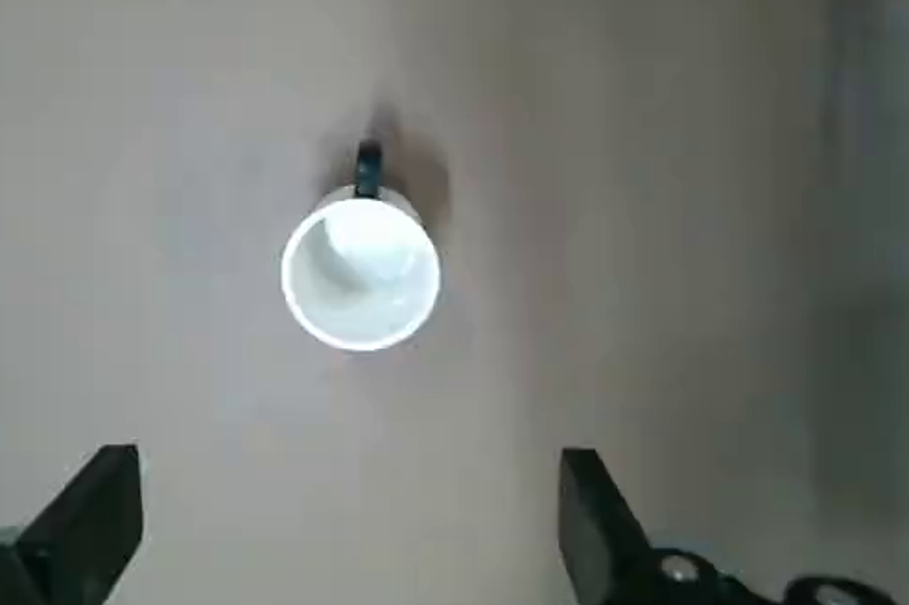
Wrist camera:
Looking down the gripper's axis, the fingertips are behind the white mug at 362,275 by 364 millimeters.
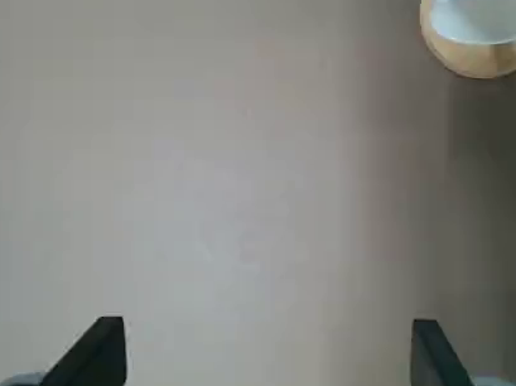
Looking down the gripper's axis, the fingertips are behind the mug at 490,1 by 256 millimeters.
